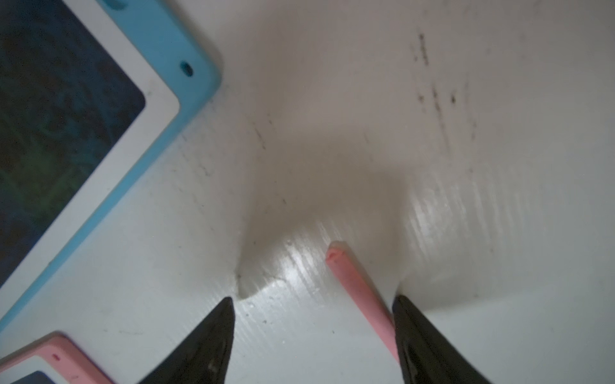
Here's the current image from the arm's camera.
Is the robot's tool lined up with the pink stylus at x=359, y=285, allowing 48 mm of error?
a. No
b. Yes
b. Yes
